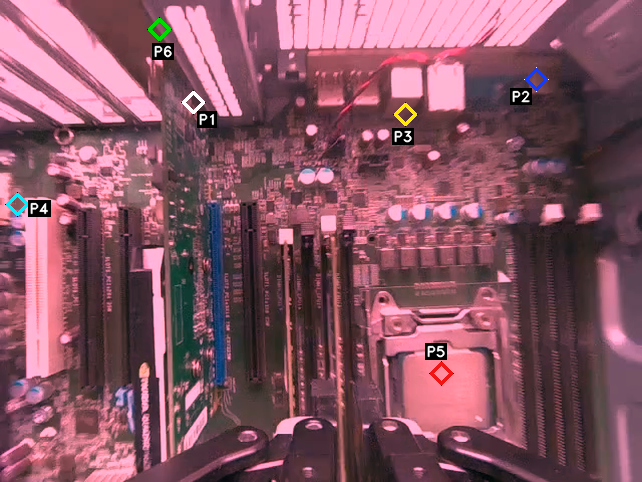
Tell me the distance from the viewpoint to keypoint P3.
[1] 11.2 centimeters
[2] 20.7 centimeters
2
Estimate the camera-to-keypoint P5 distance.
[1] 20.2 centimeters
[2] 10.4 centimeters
1
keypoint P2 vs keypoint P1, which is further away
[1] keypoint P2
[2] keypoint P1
1
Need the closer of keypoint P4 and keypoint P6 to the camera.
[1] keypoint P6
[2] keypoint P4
1
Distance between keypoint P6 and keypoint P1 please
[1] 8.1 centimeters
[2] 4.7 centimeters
2
